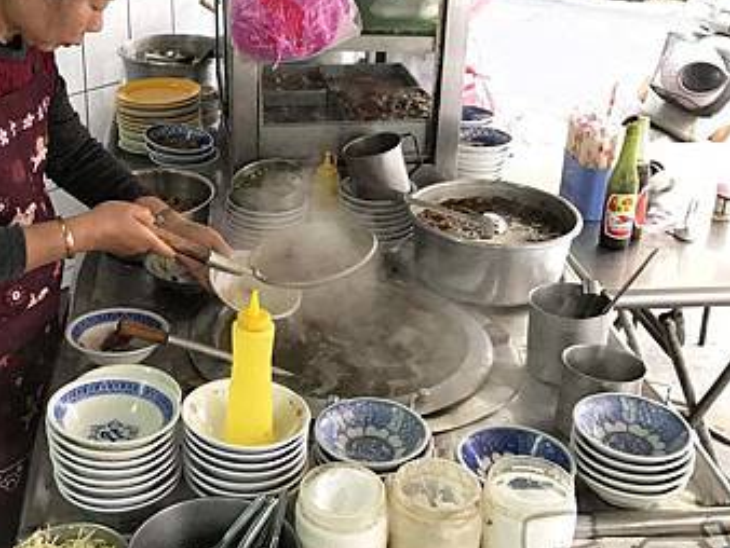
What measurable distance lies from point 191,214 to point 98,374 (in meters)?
0.74

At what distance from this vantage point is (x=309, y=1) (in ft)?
7.61

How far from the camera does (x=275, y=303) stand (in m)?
2.25

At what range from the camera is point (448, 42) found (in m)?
2.71

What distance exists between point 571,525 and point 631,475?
0.66 feet

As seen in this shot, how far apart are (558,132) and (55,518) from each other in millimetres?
2591

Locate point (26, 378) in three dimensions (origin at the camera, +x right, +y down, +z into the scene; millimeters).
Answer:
(-735, 229, 2190)

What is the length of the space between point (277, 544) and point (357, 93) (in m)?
1.57

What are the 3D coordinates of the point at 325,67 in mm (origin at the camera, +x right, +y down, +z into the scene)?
(-113, -584, 2881)

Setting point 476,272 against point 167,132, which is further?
point 167,132

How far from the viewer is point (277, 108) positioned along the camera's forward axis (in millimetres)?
2812

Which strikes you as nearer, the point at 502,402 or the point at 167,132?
the point at 502,402

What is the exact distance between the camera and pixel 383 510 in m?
1.58

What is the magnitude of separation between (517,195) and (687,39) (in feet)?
8.01

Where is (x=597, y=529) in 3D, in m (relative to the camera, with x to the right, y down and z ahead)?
(0.37, 0.42, 1.75)

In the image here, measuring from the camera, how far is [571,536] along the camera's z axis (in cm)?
163

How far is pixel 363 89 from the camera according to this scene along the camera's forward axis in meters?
2.87

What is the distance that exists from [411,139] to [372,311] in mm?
713

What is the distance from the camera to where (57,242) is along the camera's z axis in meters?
1.92

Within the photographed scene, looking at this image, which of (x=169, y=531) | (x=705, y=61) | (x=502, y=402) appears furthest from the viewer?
(x=705, y=61)

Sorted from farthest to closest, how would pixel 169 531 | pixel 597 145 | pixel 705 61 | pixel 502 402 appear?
pixel 705 61 > pixel 597 145 > pixel 502 402 > pixel 169 531

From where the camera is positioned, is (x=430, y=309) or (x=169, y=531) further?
(x=430, y=309)

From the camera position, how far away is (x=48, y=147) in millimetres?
2348
